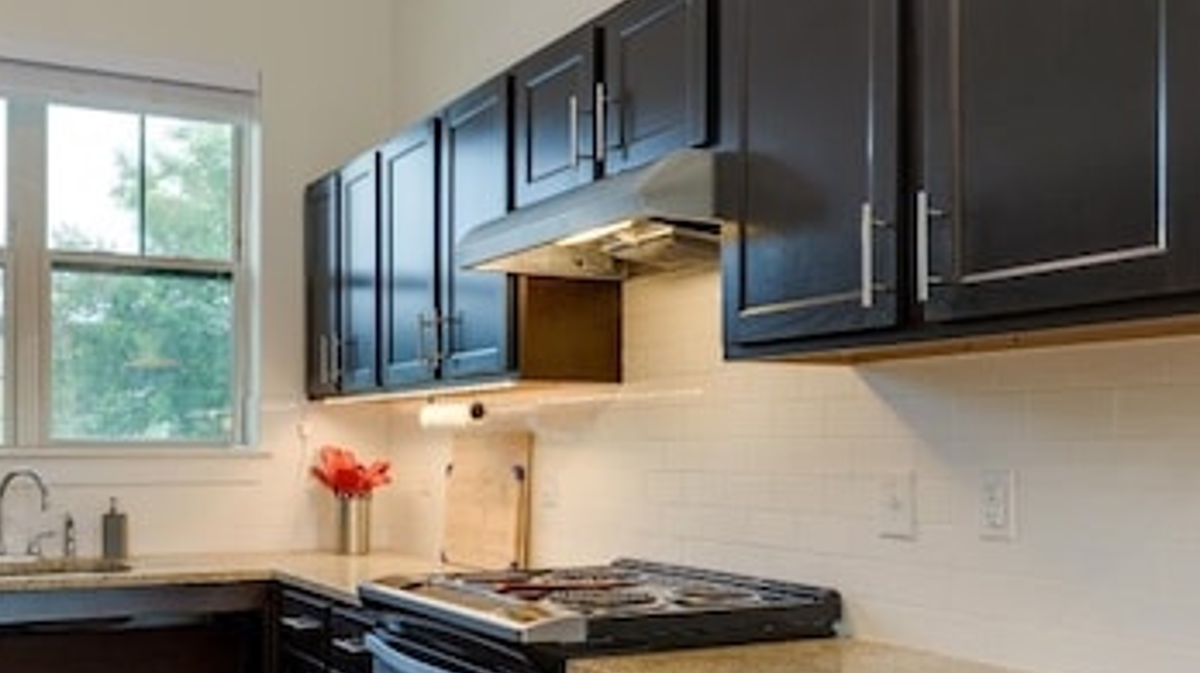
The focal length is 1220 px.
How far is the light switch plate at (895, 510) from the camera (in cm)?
228.9
